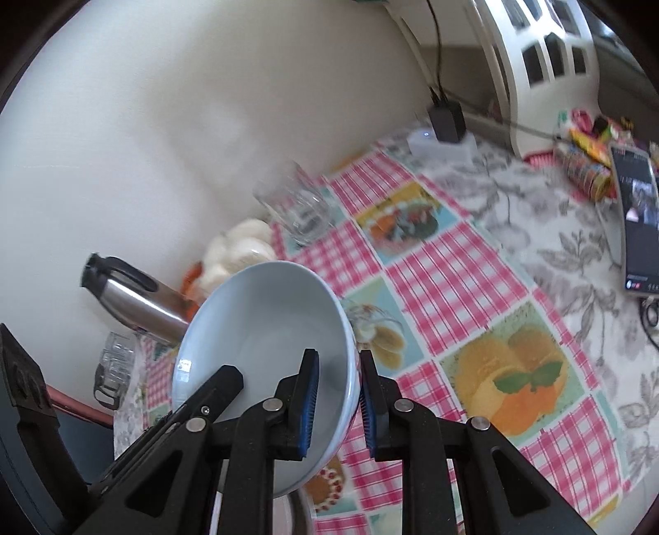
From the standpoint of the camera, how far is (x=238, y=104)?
367mm

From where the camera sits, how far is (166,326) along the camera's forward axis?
45.2 cm

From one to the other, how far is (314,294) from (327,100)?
0.474 m

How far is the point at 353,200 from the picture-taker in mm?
402

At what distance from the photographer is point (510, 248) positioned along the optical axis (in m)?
0.233

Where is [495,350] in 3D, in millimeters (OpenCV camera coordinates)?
(152, 57, 199)

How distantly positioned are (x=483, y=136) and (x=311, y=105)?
1.101 ft

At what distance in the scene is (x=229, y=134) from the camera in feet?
1.334

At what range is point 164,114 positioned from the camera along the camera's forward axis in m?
0.319

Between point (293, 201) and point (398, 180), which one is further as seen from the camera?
point (398, 180)

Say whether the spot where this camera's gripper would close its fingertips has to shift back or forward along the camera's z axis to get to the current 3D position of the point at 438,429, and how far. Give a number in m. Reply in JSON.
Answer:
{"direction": "back", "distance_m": 0.066}

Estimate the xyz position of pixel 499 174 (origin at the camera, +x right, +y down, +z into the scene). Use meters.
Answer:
(0.239, -0.168, 0.281)

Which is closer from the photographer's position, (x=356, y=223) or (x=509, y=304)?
(x=509, y=304)

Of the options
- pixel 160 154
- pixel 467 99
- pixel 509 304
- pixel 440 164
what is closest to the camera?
pixel 509 304

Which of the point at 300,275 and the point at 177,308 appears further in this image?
the point at 177,308

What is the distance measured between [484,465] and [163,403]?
1.940 feet

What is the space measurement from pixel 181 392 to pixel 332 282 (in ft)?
0.788

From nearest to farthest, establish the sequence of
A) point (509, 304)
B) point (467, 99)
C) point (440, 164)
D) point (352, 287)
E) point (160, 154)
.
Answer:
point (509, 304), point (352, 287), point (440, 164), point (160, 154), point (467, 99)

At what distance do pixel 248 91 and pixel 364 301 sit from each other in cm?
44.4

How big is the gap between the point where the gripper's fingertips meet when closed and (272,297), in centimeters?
5.4

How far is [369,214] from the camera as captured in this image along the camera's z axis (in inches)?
14.47

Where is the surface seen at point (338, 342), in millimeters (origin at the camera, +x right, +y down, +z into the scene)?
(2, 27, 128)

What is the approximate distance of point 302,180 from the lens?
330 mm

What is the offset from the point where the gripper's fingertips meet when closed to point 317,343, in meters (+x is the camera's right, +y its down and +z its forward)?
(-0.010, -0.007, 0.010)

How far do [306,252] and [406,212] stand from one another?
0.545ft

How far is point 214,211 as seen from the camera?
0.518 metres

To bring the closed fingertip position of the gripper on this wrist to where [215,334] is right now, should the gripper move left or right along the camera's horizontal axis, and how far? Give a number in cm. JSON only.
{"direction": "left", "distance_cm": 7.8}
